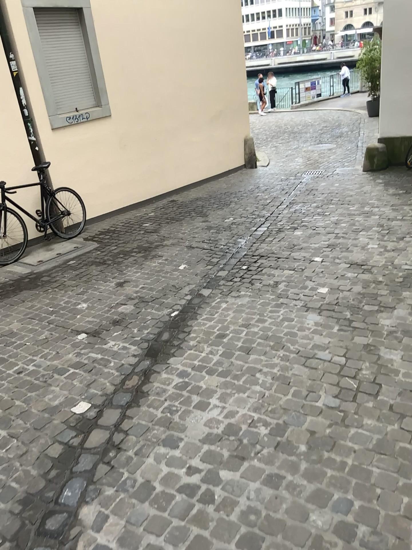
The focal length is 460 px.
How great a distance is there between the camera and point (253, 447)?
2.18 metres

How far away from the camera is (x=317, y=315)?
11.1 feet

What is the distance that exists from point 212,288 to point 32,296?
1.70 metres

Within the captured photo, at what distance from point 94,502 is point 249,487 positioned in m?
0.67

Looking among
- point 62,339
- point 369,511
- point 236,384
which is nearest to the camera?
point 369,511

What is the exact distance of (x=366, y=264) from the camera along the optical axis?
4191mm

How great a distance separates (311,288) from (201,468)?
2.13 m

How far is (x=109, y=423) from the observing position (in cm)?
247

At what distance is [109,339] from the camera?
3369 millimetres

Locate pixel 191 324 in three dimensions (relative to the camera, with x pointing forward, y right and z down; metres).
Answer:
(3.46, -0.11, 0.42)

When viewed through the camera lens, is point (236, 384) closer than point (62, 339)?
Yes

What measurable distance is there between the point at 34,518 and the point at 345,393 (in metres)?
1.63

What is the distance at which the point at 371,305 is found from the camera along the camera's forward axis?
11.3 ft

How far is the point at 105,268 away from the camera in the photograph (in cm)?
486

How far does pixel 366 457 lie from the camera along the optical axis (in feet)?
6.68

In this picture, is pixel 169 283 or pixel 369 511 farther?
pixel 169 283

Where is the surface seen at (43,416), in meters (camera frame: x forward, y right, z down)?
(2.57, -0.91, 0.83)

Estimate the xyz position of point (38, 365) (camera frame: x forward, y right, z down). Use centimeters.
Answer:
(310, -113, 65)

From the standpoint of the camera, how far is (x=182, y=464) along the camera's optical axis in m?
2.12

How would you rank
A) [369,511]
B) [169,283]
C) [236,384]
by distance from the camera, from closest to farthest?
[369,511]
[236,384]
[169,283]

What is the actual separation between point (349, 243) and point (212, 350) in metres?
2.37

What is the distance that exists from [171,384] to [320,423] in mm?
903

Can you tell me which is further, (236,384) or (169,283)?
(169,283)
